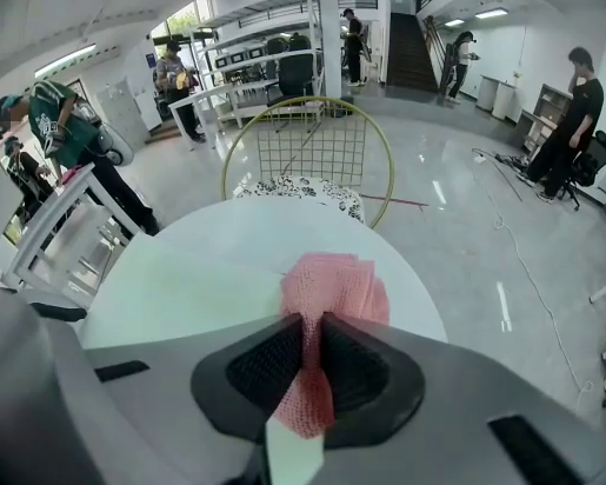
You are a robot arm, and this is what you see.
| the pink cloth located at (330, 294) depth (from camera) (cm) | 11.4 |
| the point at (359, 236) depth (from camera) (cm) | 23.4 |
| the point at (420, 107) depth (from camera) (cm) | 208.1 |
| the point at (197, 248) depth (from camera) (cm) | 25.6 |
